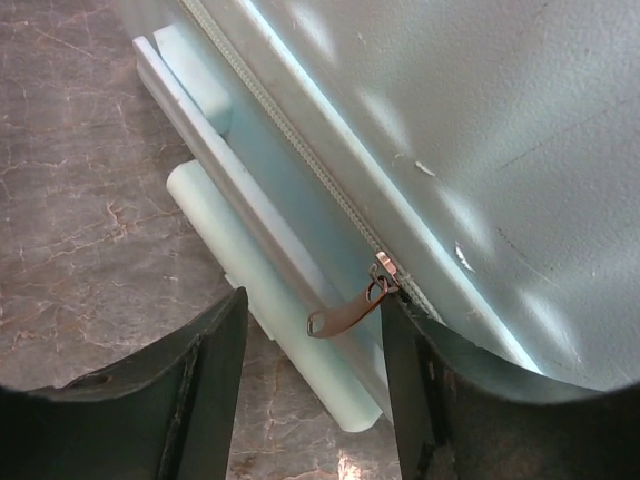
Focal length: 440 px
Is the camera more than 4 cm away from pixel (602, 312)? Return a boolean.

True

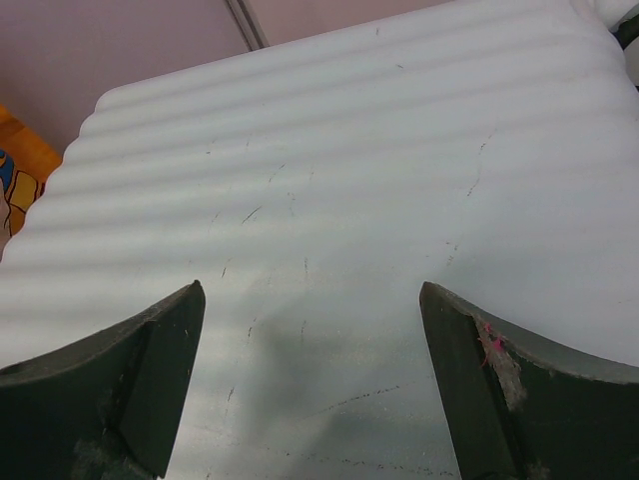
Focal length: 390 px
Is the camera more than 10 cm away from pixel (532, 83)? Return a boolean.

True

